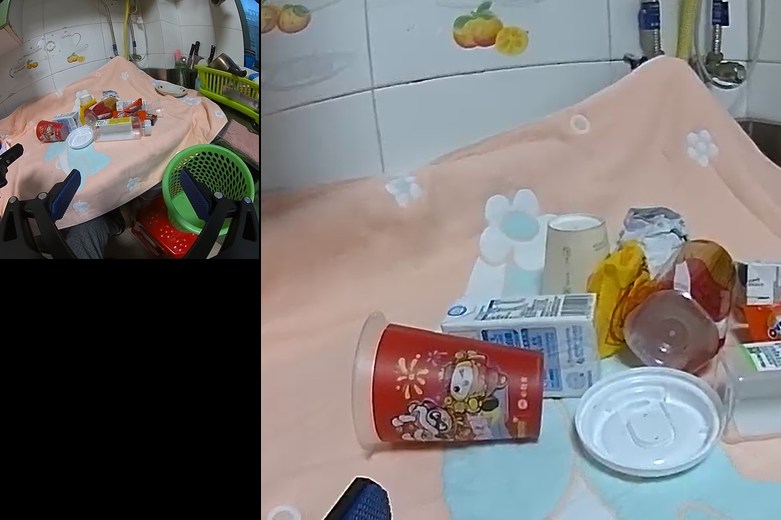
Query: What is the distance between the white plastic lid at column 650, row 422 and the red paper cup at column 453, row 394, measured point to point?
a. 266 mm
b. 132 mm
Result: b.
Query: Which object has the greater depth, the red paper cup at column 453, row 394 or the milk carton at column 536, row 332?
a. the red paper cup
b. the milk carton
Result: b.
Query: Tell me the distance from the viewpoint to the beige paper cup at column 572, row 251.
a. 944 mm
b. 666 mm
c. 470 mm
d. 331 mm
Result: c.
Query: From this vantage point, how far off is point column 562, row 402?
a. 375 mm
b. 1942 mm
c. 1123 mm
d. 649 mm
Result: a.
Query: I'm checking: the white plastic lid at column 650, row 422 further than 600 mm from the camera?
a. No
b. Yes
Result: a.
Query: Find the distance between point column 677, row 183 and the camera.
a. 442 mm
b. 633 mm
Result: b.
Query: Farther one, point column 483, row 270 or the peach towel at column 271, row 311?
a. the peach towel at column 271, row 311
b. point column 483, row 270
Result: b.
